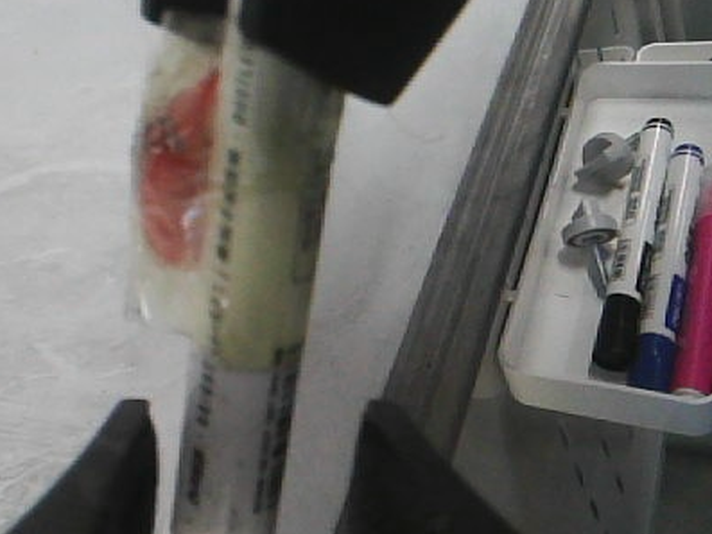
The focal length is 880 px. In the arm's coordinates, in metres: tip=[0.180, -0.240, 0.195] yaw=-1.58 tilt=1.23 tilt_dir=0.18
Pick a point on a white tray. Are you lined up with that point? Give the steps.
White tray: pixel (594, 393)
Where the gripper would land, going straight down: (250, 462)
Error right in the image ≈ 0.045 m
Error up in the image ≈ 0.156 m
Image right, in the arm's axes = (cos(yaw), sin(yaw)) = (cos(-1.58), sin(-1.58)) = (-0.009, -1.000)
Image up, in the arm's axes = (-sin(yaw), cos(yaw)) = (1.000, -0.009)
Move = error right × image right + error up × image up = 0.045 × (-0.009, -1.000) + 0.156 × (1.000, -0.009) = (0.156, -0.046) m
Goal = tip + move = (0.180, -0.240) + (0.156, -0.046) = (0.336, -0.286) m
Distance to move = √(0.156² + (-0.046)²) = 0.163 m
Lined up (within 0.02 m)? 0.163 ≥ 0.02, so no
